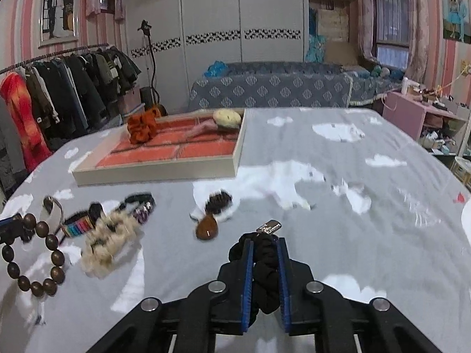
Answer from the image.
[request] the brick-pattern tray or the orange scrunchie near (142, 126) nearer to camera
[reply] brick-pattern tray
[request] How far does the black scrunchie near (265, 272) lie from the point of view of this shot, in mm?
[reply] 104
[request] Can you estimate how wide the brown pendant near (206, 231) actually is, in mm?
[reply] 27
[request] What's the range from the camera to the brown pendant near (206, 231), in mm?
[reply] 222
